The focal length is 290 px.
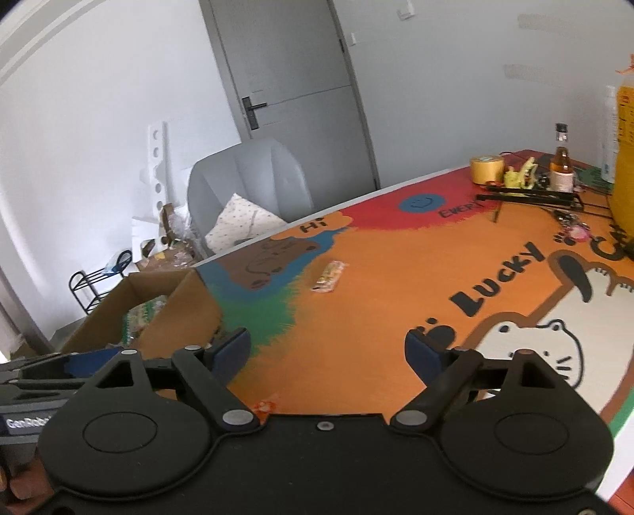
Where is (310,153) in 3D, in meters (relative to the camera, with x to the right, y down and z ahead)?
(-0.105, -0.759, 1.979)

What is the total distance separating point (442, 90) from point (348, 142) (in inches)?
39.79

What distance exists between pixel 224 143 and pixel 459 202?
66.74 inches

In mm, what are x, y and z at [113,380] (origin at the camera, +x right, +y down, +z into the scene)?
(-62, 35, 66)

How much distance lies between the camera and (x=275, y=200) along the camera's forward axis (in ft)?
3.83

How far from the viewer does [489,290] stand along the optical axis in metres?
0.31

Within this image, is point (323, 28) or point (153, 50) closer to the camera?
point (153, 50)

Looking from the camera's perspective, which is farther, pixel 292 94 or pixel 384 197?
pixel 292 94

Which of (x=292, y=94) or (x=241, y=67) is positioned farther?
(x=292, y=94)

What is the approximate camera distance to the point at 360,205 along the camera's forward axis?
0.63 m

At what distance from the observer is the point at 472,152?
42.94 inches

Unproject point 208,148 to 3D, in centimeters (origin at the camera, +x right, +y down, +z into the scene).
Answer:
(-77.5, -74.8, 175.6)

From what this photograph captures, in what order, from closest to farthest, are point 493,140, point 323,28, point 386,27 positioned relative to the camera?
point 493,140
point 386,27
point 323,28

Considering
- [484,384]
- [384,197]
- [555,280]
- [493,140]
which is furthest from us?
[493,140]

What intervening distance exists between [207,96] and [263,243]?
1.59 meters

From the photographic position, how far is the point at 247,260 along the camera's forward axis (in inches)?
21.51

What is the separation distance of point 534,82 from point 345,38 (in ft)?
4.94

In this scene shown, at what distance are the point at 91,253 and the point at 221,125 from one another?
1391mm

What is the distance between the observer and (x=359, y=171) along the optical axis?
214.2 centimetres

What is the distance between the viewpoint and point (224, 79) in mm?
1584

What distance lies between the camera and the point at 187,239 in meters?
1.69

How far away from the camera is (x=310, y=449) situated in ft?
0.16

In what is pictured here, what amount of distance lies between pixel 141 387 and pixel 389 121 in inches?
74.50
